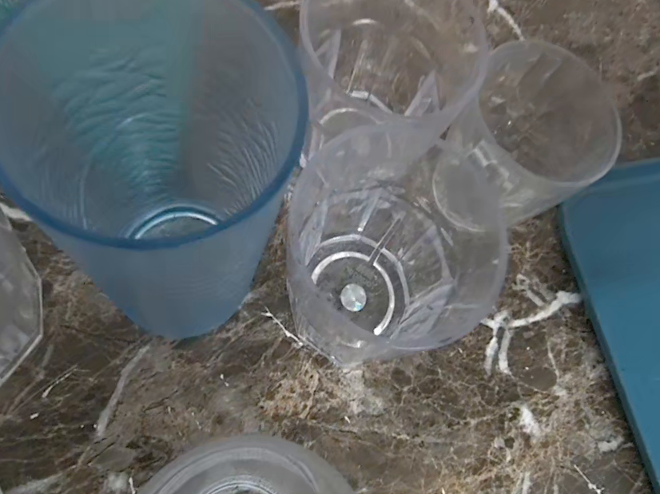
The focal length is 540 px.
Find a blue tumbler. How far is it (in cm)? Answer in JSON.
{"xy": [140, 91], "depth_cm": 19.6}
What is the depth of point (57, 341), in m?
0.246
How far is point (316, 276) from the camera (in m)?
0.278
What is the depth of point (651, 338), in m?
0.302
